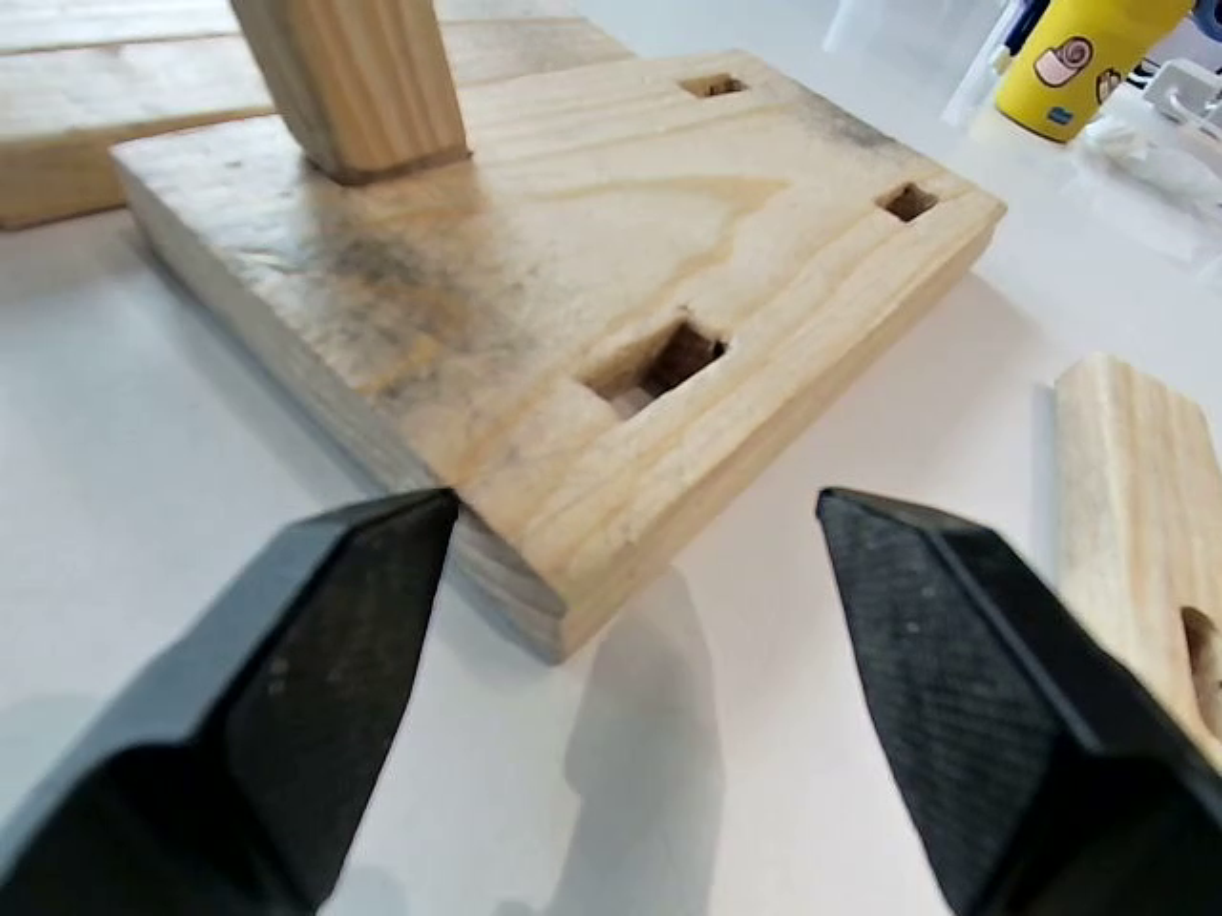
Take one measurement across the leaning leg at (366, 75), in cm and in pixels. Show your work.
Actual size ~ 3.6 cm
Edges: (271, 98), (446, 57)
Apparent size = sqrt((446 - 271)**2 + (98 - 57)**2) = 180 px
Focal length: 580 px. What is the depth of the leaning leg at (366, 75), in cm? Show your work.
Depth = focal length * actual size / apparent size = 580 * 3.6 / 180 = 11.6 cm
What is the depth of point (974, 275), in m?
0.239
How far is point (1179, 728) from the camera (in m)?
0.049
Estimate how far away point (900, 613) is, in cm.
7.4
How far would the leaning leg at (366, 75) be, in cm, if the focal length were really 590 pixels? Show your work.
Depth = focal length * actual size / apparent size = 590 * 3.6 / 180 = 11.8 cm
